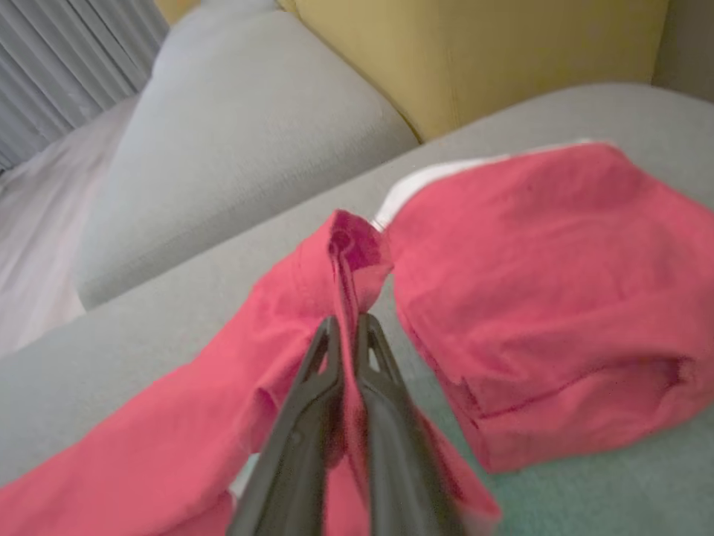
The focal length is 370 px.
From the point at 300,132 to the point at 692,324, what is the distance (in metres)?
0.482

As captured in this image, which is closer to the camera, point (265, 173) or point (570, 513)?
point (570, 513)

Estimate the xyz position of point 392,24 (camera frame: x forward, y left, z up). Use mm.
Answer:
(465, -42, 295)

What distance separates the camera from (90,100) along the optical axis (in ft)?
9.927

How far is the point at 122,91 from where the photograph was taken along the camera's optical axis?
10.026 ft

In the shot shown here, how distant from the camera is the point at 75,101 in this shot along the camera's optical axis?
2992 millimetres

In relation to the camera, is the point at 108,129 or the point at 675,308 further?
the point at 108,129

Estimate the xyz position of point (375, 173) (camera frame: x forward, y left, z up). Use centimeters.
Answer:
(37.6, -1.9, 9.4)

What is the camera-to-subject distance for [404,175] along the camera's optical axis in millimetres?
351

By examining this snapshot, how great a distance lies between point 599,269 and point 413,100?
0.409 meters

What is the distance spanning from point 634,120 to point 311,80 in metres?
0.484

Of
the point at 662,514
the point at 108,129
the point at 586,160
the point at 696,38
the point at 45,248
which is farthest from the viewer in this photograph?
the point at 108,129

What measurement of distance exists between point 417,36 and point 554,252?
36.1cm

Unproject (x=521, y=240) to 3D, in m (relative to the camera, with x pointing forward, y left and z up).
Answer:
(0.184, -0.081, 0.013)

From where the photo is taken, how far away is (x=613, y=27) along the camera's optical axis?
0.423 meters

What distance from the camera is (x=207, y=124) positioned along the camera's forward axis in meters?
0.633

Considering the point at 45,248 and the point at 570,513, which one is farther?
the point at 45,248

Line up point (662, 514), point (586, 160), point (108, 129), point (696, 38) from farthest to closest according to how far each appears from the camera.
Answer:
point (108, 129) > point (696, 38) > point (586, 160) > point (662, 514)

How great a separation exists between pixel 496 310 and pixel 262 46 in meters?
0.927

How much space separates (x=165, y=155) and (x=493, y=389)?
64.4cm

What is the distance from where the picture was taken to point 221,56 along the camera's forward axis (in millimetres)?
955

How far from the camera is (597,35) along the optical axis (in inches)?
16.67

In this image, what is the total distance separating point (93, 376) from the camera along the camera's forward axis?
0.920 ft
